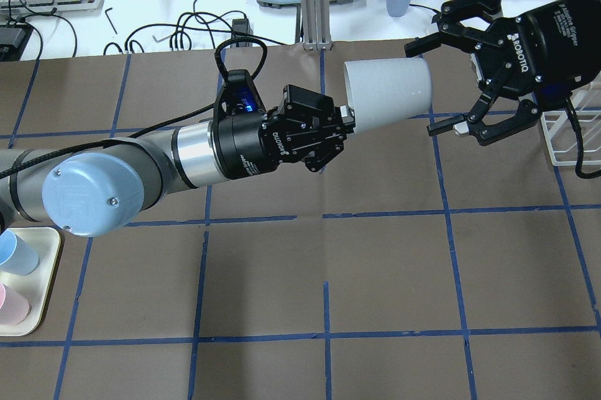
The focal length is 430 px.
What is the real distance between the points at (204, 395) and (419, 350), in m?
0.386
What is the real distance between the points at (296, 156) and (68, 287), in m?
0.605
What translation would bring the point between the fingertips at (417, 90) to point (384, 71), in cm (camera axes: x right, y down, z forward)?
-3.8, -1.3, -2.1
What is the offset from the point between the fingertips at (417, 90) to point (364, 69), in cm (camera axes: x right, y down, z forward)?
-5.8, -1.4, -2.1
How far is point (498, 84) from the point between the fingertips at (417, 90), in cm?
8.0
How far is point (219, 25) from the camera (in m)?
1.226
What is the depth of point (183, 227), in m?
0.895
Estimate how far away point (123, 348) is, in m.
0.795
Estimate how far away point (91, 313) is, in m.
0.827
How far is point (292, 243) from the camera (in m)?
0.863
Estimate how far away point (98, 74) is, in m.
1.087
